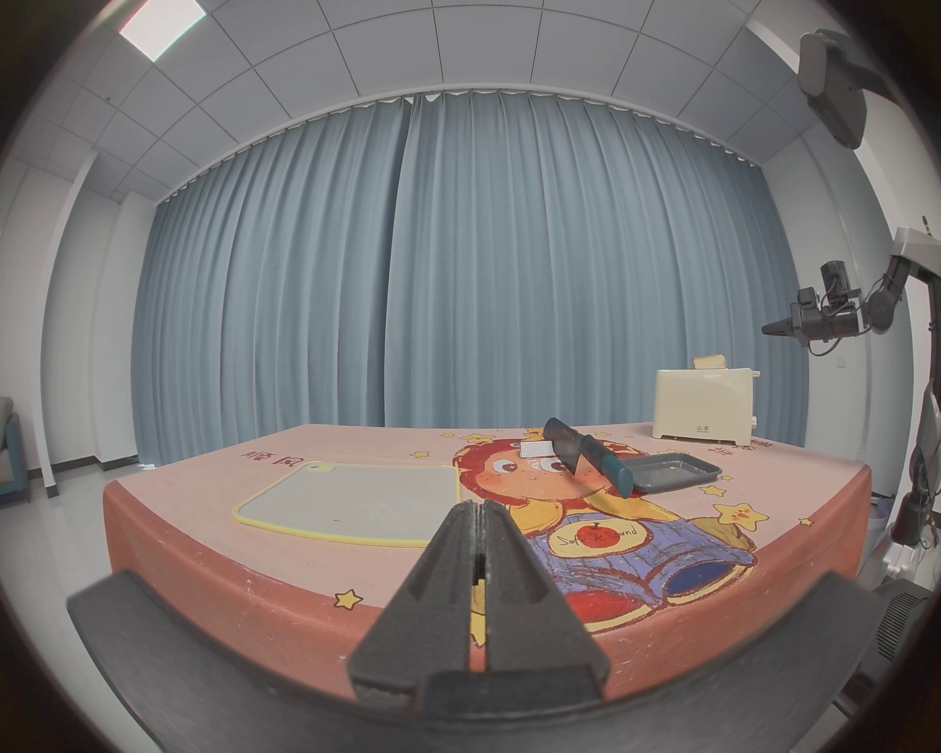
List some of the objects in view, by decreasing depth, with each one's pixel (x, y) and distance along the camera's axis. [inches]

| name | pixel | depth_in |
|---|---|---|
| small white block | [539, 449] | 17.1 |
| knife with teal handle | [568, 444] | 14.3 |
| dark gray tray | [656, 473] | 11.8 |
| white cutting board | [382, 505] | 10.2 |

